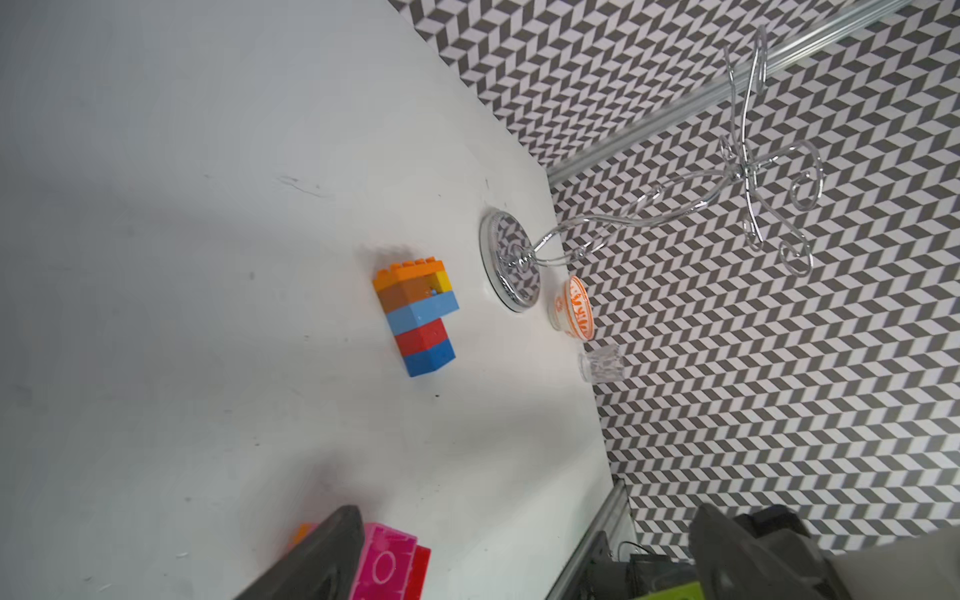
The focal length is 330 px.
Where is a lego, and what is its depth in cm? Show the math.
Position in the image: (425, 311)
Endpoints: (389, 325), (455, 298)
Size in pixels = sqrt((455 - 389)**2 + (325 - 298)**2) = 71 px
Actual size ~ 7.0 cm
Distance from the camera = focal length * actual size / size in pixels = 330 * 7.0 / 71 = 32.5 cm
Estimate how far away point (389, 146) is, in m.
0.364
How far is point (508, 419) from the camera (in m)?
0.445
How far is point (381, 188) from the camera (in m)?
0.339
